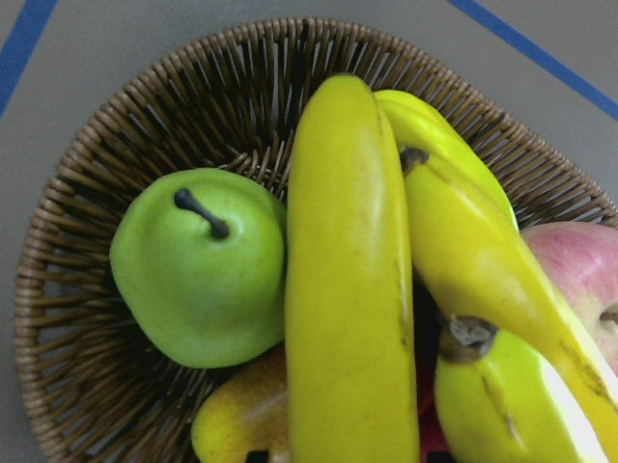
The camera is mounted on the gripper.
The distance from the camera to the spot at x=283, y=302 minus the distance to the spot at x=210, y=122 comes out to -0.05 m.
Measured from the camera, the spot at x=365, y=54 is 0.19 m away.
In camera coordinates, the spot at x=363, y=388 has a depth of 0.12 m.
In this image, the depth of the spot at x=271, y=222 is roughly 0.14 m.
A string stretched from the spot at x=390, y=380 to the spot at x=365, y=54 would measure 0.14 m.
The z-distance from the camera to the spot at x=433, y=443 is 0.14 m.
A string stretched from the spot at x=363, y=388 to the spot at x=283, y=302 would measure 0.04 m.
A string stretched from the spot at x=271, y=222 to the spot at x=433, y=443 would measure 0.08 m.
